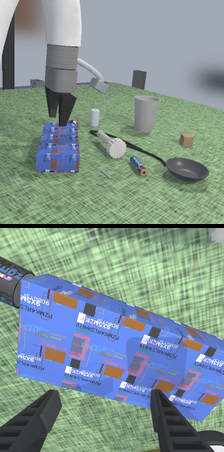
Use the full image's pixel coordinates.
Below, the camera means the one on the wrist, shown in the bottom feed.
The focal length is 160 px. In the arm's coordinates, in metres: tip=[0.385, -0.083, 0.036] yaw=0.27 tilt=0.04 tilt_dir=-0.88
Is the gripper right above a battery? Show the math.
Battery: at (0, 278)
Going straight down, the gripper lands at: (109, 371)
Offset right in the picture ≈ -0.074 m
Offset up in the picture ≈ 0.078 m
Picture right, in the arm's axes = (cos(yaw), sin(yaw)) = (cos(0.27), sin(0.27)) = (0.964, 0.267)
Picture up, in the arm's axes = (-sin(yaw), cos(yaw)) = (-0.267, 0.964)
Move = offset right × picture right + offset up × picture up = -0.074 × (0.964, 0.267) + 0.078 × (-0.267, 0.964) = (-0.092, 0.055) m
New position = tip + move = (0.385, -0.083) + (-0.092, 0.055) = (0.293, -0.028) m
Length of the move = √((-0.092)² + 0.055²) = 0.107 m
Lined up (within 0.02 m)? 0.107 ≥ 0.02, so no
